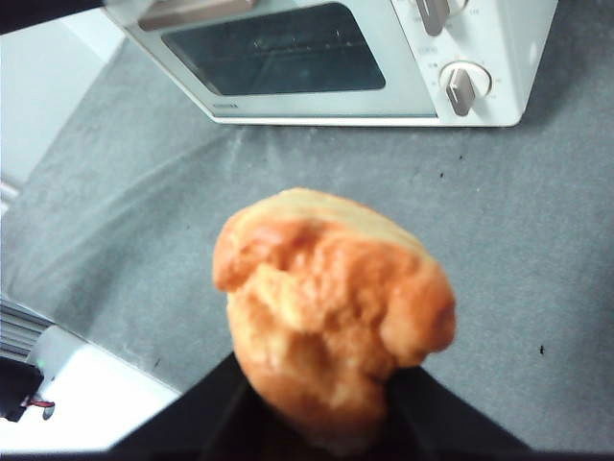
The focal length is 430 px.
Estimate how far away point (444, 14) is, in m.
0.263
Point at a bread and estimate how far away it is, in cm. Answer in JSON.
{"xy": [340, 300], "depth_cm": 7.8}
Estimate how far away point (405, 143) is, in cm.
42.2
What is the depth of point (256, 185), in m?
0.499
